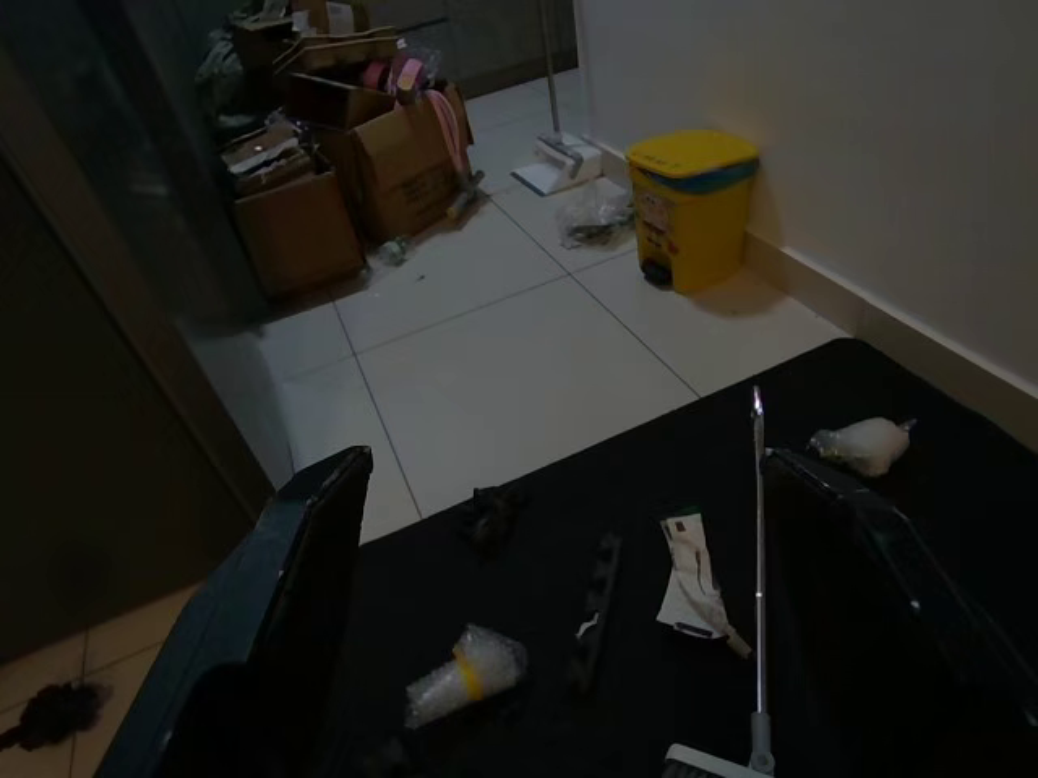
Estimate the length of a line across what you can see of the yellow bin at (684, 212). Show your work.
Real size ≈ 22.2 cm
Endpoints: (636, 218), (746, 205)
Size in pixels = √((746 - 636)² + (218 - 205)²) = 111 px
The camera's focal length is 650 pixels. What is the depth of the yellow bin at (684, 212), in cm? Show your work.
Depth = focal length × real size / size in pixels = 650 × 22.2 / 111 = 130.0 cm
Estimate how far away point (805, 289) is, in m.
1.275
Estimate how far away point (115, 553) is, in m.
0.907
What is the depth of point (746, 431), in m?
1.061
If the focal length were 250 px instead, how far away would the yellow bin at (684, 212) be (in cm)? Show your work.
Depth = focal length × real size / size in pixels = 250 × 22.2 / 111 = 50.0 cm
